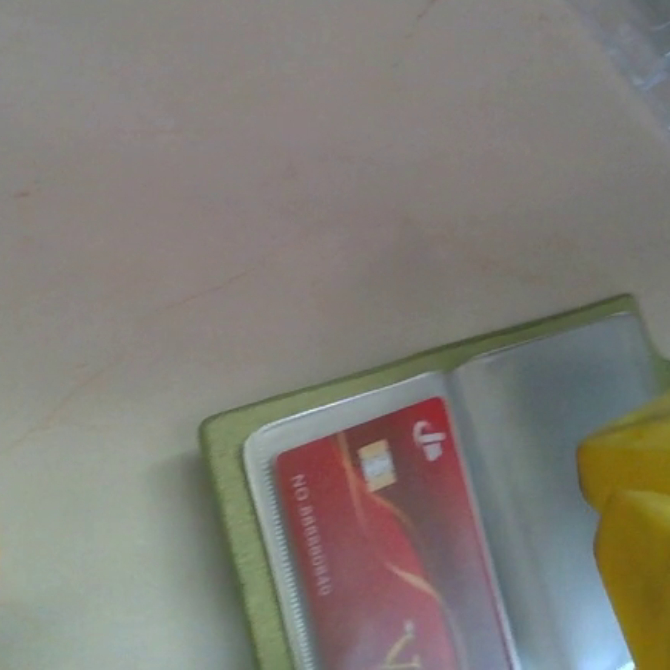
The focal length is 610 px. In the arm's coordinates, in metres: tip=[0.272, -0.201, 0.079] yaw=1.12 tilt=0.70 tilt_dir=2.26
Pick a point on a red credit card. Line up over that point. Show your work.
Red credit card: at (393, 569)
Going straight down, the gripper lands at: (227, 490)
Offset right in the image ≈ 0.041 m
Offset up in the image ≈ -0.020 m
Image right, in the arm's axes = (cos(yaw), sin(yaw)) = (cos(1.12), sin(1.12)) = (0.436, 0.900)
Image up, in the arm's axes = (-sin(yaw), cos(yaw)) = (-0.900, 0.436)
Move = offset right * image right + offset up * image up = 0.041 * (0.436, 0.900) + (-0.020) * (-0.900, 0.436) = (0.036, 0.028) m
New position = tip + move = (0.272, -0.201) + (0.036, 0.028) = (0.308, -0.173) m
Length of the move = sqrt(0.036^2 + 0.028^2) = 0.046 m
Lined up to begin with (within 0.02 m)? 0.046 >= 0.02, so no
